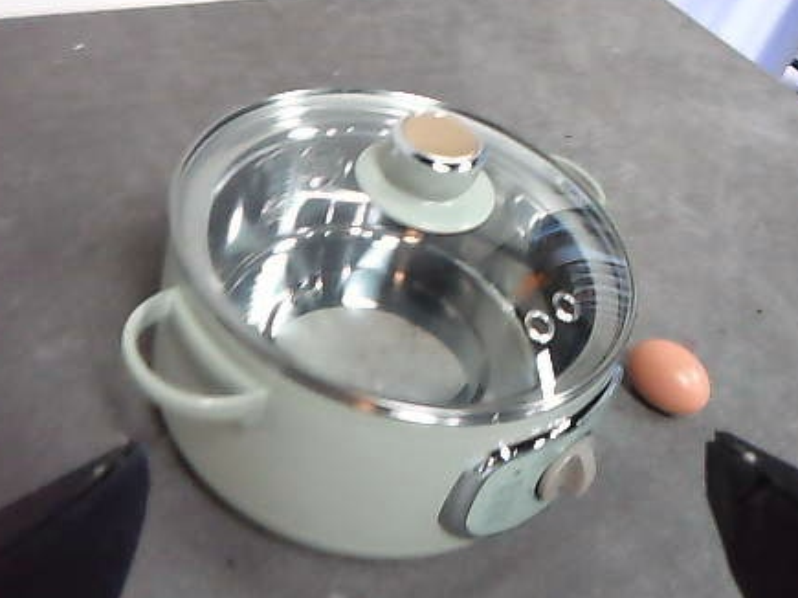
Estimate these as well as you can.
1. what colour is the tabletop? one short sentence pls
The tabletop is grey.
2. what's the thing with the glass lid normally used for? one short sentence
It's normally used for cooking food.
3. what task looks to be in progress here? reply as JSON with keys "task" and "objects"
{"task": "possibly putting the egg into the cooker", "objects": ["egg", "cooker"]}
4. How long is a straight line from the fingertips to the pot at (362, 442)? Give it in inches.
9
